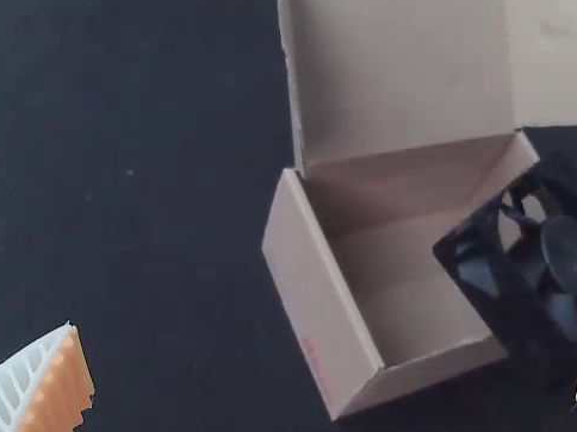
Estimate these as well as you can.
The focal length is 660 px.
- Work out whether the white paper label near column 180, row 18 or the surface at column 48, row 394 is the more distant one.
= No white paper label in view
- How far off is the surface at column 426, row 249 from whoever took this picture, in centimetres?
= 46.5
